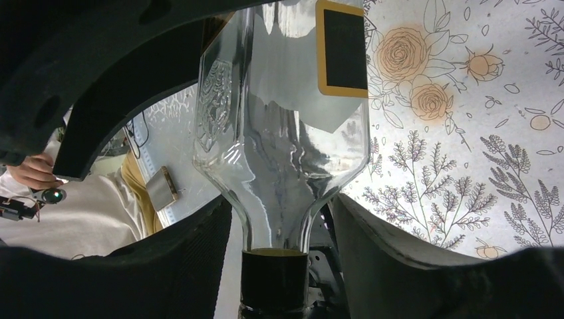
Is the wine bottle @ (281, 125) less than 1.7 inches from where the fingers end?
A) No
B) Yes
A
